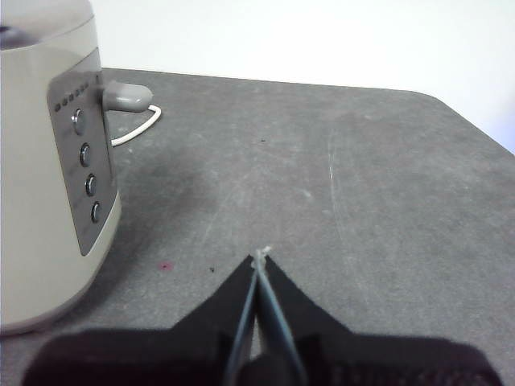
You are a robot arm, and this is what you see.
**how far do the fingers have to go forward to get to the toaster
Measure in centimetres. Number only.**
6.9

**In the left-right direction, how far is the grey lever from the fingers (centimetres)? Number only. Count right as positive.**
-9.3

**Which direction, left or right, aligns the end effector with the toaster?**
left

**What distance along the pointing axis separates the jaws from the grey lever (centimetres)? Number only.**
13.1

